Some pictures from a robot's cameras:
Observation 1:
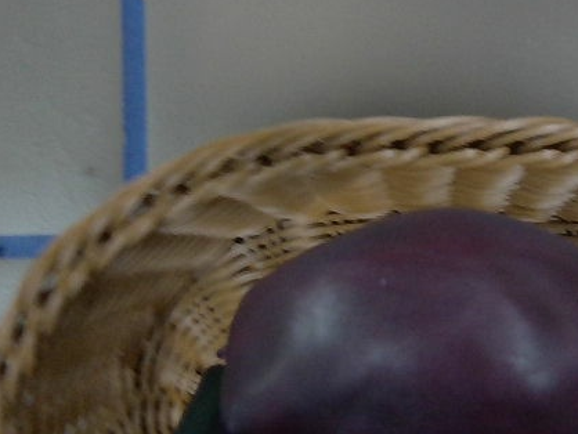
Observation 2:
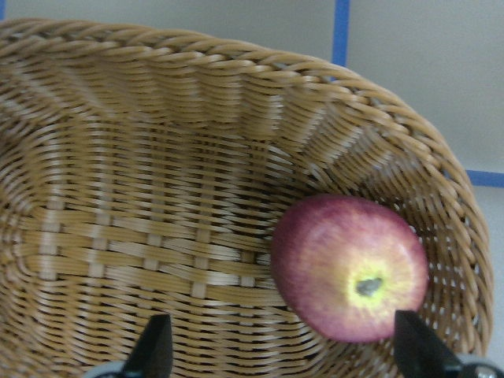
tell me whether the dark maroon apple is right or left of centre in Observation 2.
right

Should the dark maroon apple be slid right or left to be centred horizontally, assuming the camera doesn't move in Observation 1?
left

